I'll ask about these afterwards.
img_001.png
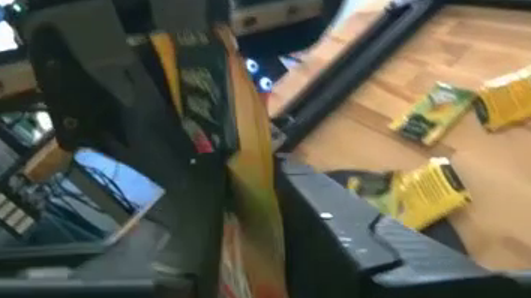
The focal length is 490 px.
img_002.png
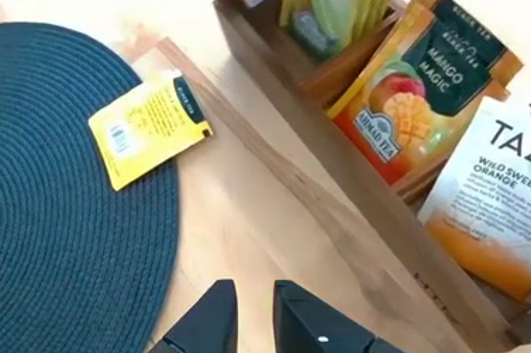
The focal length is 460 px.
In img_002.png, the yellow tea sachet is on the left.
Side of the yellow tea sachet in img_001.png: right.
